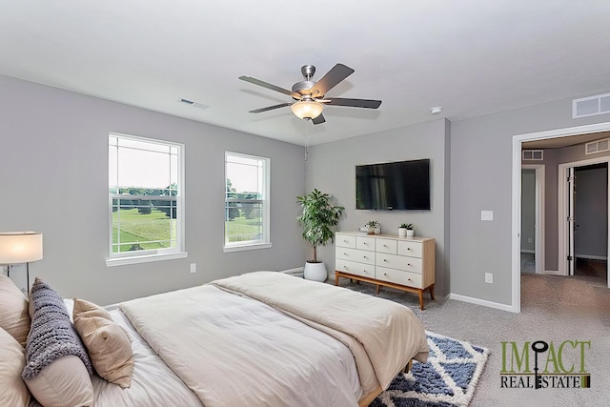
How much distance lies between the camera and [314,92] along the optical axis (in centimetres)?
237

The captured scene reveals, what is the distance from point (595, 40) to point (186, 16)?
2910 millimetres

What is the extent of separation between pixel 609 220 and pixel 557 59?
3546 millimetres

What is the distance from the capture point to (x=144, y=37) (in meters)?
2.23

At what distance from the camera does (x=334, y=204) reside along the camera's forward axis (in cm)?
554

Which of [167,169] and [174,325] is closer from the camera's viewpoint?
[174,325]

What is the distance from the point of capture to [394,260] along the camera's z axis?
4152mm

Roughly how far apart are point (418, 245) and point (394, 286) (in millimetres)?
685

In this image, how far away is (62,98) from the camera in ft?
10.6

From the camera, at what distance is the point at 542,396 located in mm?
2104

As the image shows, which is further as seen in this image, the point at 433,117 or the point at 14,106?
the point at 433,117

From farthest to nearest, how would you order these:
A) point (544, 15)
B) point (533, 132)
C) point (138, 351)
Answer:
1. point (533, 132)
2. point (544, 15)
3. point (138, 351)

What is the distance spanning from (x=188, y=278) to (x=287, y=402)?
337cm

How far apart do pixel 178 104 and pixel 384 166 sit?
118 inches

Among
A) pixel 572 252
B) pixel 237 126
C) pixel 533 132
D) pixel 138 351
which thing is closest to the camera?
pixel 138 351

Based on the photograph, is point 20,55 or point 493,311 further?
point 493,311

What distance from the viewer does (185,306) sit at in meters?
2.15

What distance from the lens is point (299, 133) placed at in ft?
16.6

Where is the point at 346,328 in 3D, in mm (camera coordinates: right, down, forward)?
(239, 720, 1780)

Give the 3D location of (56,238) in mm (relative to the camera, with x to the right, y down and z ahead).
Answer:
(-2589, 368, 3217)

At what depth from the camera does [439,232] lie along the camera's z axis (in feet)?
13.9

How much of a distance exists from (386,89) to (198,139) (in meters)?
2.66

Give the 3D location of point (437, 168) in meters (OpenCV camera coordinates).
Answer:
(1.82, -0.49, 4.26)
